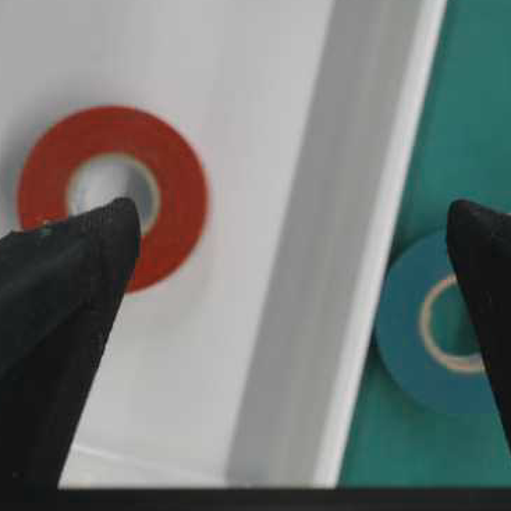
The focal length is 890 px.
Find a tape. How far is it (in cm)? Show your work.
Pixel: (440, 379)
Opposite edges: (401, 255), (447, 412)
Span in the image = √((447 − 401)² + (412 − 255)²) = 164 px
Physical span ≈ 6.2 cm
Depth = focal length × physical span ÷ span in the image = 890 × 6.2 ÷ 164 = 33.6 cm
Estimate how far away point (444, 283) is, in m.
0.333
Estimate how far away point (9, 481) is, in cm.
12.2
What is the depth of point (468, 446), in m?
0.348
